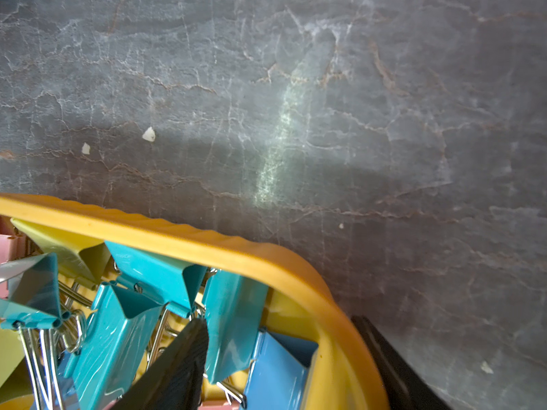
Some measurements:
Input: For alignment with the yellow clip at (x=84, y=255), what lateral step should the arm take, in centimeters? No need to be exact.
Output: 11 centimeters to the left
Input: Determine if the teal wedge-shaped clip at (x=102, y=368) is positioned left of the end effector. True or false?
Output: true
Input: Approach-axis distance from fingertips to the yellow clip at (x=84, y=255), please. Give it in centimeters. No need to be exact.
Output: 4 centimeters
